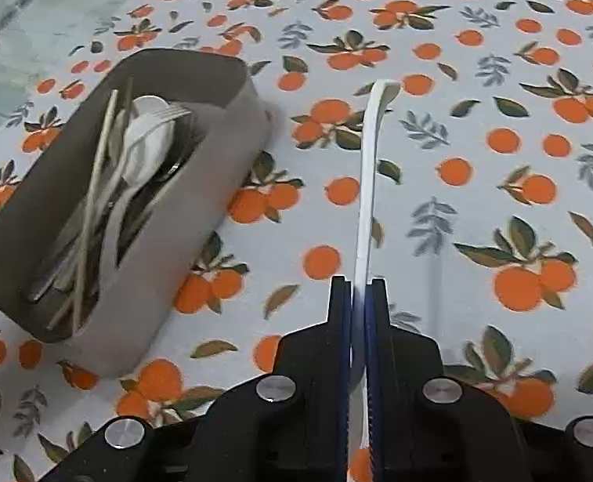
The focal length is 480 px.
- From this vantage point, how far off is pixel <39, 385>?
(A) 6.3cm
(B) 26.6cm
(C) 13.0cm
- B
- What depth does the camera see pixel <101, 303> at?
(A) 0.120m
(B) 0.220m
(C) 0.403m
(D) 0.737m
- B
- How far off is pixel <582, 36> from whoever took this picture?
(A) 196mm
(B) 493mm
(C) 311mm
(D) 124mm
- C
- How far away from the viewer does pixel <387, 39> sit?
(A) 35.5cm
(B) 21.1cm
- A
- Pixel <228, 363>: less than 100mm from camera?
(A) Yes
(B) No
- B
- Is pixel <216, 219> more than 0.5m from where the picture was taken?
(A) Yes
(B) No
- B
